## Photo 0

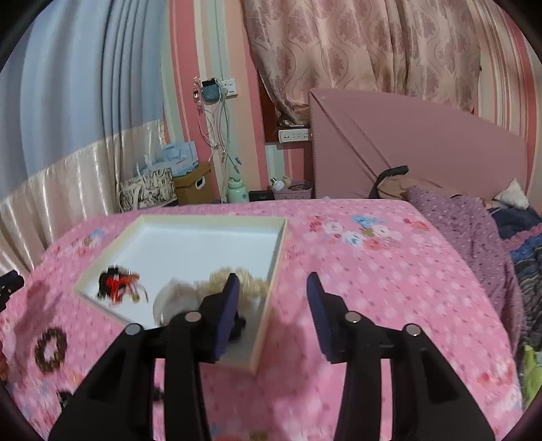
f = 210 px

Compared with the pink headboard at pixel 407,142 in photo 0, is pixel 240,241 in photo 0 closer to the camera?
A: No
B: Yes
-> B
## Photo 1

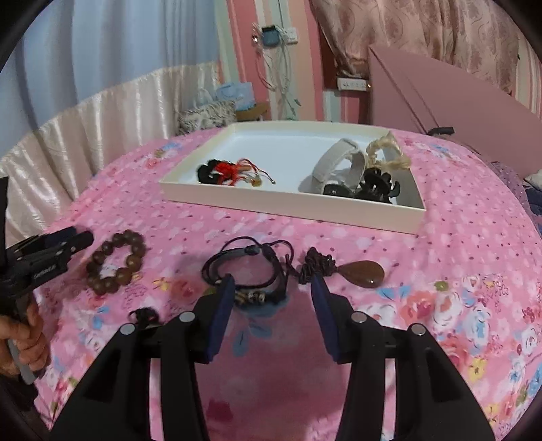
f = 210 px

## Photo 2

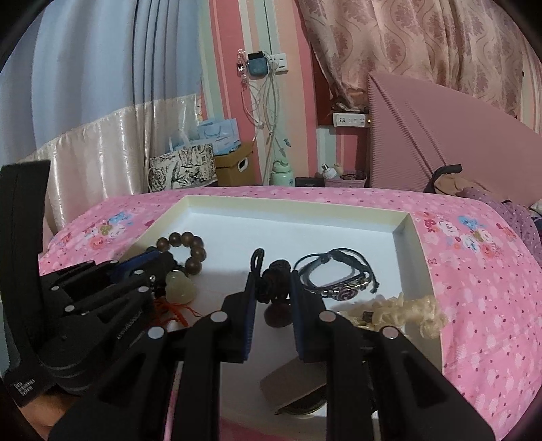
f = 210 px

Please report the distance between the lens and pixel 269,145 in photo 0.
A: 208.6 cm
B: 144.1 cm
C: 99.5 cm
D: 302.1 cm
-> C
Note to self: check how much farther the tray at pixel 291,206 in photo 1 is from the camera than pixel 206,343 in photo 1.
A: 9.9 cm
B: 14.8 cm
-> B
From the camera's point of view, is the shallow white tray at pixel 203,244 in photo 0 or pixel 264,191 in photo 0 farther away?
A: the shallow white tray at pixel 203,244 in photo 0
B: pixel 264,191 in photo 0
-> B
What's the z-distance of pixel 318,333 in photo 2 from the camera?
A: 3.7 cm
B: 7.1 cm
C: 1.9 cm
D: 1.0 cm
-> B
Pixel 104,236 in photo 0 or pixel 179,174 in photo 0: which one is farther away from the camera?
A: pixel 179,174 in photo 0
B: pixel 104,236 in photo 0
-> A
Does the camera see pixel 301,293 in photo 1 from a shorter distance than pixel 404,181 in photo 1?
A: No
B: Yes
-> B
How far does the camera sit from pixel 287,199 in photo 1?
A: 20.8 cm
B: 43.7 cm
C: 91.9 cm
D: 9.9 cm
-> A
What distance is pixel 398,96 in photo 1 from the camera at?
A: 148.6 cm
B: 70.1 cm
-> B
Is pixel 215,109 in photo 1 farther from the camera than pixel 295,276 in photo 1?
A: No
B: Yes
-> B
